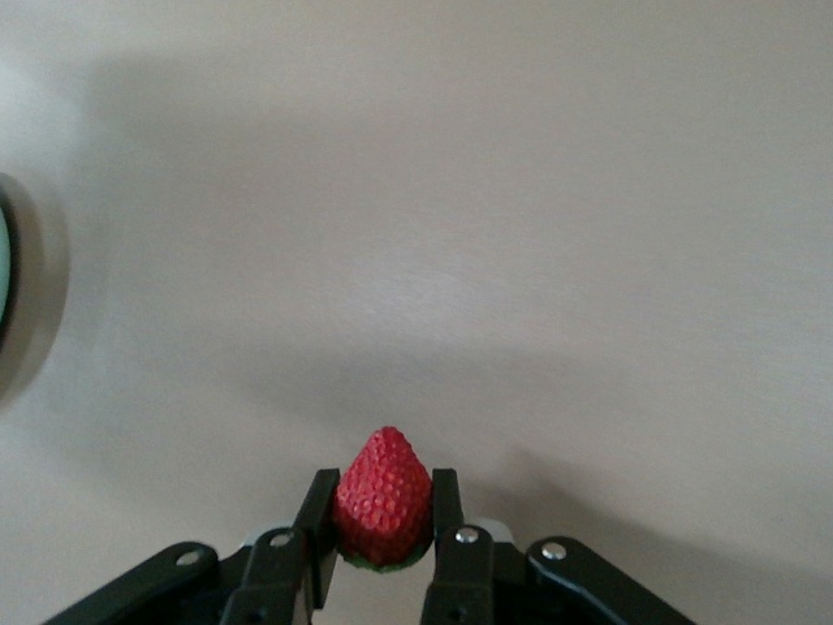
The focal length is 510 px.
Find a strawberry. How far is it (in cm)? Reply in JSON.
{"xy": [383, 500], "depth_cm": 13.5}
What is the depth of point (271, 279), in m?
0.25
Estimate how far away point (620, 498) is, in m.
0.18
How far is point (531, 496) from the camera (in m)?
0.19
